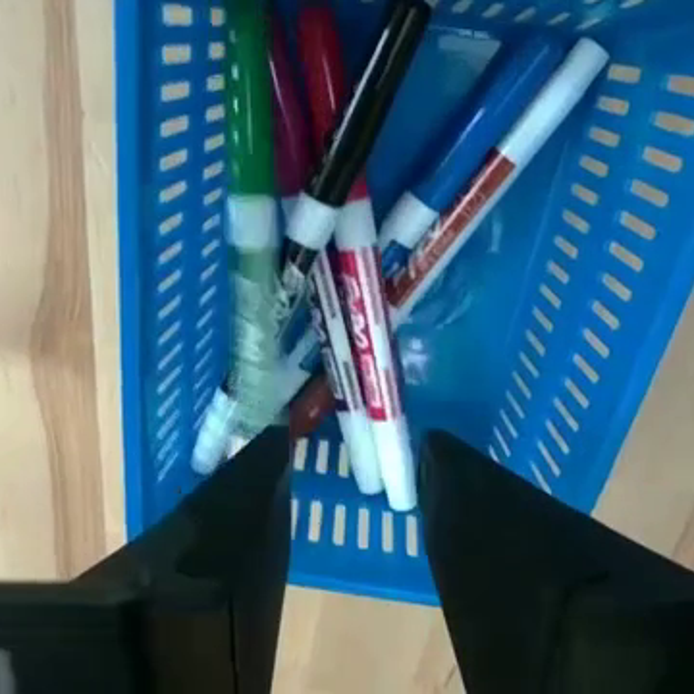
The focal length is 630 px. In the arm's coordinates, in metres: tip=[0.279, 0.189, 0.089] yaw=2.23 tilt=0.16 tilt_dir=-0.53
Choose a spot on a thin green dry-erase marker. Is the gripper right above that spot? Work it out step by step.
Thin green dry-erase marker: at (251, 392)
Where the gripper would land: (381, 337)
Offset right in the picture ≈ -0.037 m
Offset up in the picture ≈ -0.021 m
Picture right, in the arm's axes = (cos(yaw), sin(yaw)) = (cos(2.23), sin(2.23)) = (-0.612, 0.790)
Picture up, in the arm's axes = (-sin(yaw), cos(yaw)) = (-0.790, -0.612)
Move = offset right · picture right + offset up · picture up = -0.037 · (-0.612, 0.790) + (-0.021) · (-0.790, -0.612) = (0.039, -0.016) m
Goal = tip + move = (0.279, 0.189) + (0.039, -0.016) = (0.318, 0.173) m
Distance to move = √(0.039² + (-0.016)²) = 0.042 m
Lined up (within 0.02 m)? 0.042 ≥ 0.02, so no
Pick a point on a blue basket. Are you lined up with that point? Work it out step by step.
Blue basket: at (598, 232)
Where the gripper would land: (381, 337)
Offset right in the picture ≈ 0.050 m
Offset up in the picture ≈ 0.028 m
Picture right, in the arm's axes = (cos(yaw), sin(yaw)) = (cos(2.23), sin(2.23)) = (-0.612, 0.790)
Picture up, in the arm's axes = (-sin(yaw), cos(yaw)) = (-0.790, -0.612)
Move = offset right · picture right + offset up · picture up = 0.050 · (-0.612, 0.790) + 0.028 · (-0.790, -0.612) = (-0.053, 0.022) m
Goal = tip + move = (0.279, 0.189) + (-0.053, 0.022) = (0.226, 0.211) m
Distance to move = √((-0.053)² + 0.022²) = 0.057 m
Lined up (within 0.02 m)? 0.057 ≥ 0.02, so no
